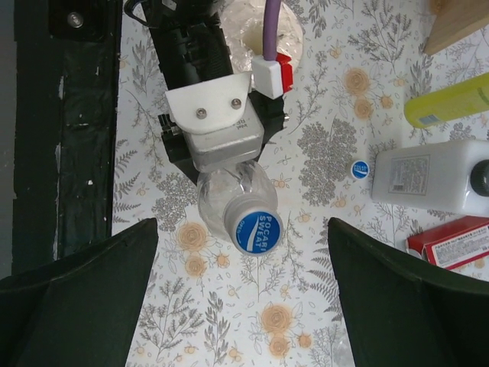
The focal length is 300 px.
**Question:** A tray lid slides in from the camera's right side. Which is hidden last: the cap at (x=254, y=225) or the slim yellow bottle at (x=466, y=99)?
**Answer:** The cap

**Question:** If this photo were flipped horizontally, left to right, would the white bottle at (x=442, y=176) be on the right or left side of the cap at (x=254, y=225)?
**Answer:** Left

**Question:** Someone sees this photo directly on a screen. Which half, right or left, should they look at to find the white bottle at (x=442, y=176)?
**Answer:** Right

